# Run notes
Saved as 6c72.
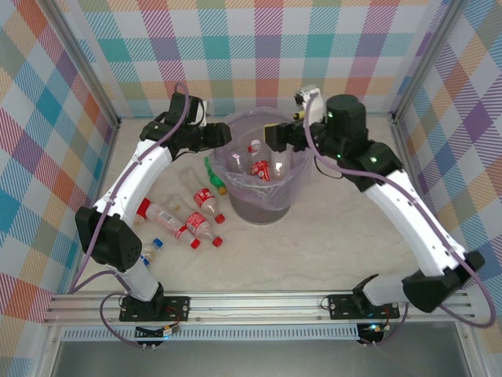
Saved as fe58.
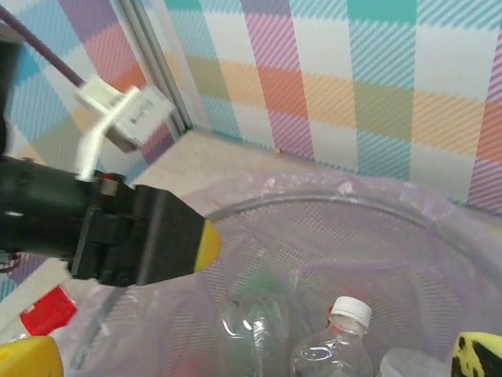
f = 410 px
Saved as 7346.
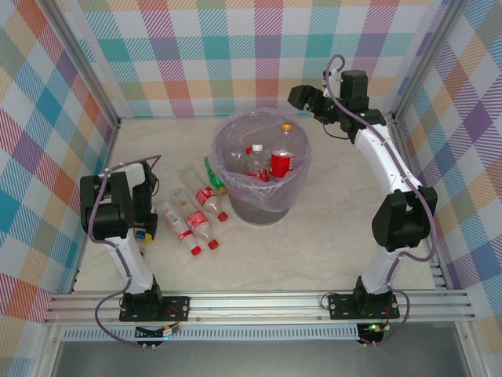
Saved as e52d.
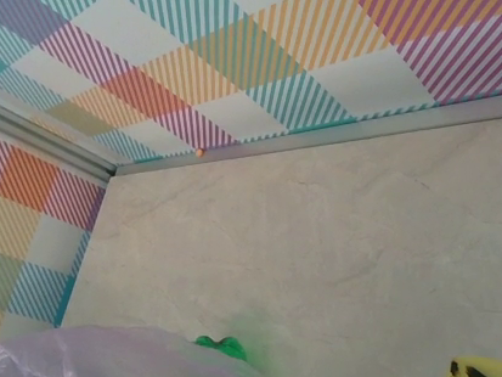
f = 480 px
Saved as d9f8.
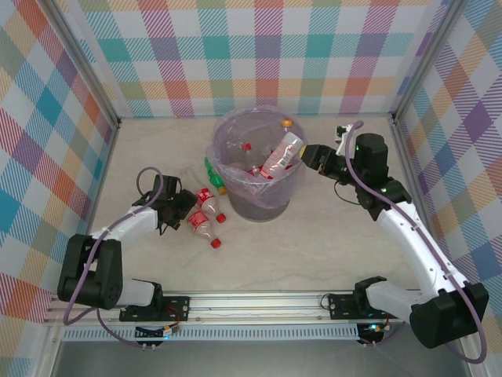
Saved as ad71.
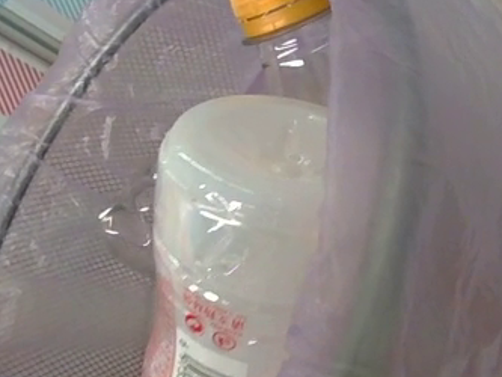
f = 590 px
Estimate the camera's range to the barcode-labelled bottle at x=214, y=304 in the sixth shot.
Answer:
14.6 centimeters
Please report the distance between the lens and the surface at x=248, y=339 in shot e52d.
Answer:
48.7 centimeters
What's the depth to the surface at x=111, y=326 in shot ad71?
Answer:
31.2 centimeters
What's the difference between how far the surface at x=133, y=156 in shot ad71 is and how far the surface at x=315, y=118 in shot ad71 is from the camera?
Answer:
15.8 centimeters
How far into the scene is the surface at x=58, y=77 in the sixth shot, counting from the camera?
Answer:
29.1 centimeters
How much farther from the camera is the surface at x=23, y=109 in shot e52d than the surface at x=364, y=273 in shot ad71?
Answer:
61.7 centimeters
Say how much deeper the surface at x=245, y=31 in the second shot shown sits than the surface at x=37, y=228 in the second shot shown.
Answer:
42.2 centimeters
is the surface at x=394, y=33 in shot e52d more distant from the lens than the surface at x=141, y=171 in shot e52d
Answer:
No
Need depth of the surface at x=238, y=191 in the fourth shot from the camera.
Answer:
59.0 centimeters
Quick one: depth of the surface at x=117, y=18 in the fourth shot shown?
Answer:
45.8 centimeters
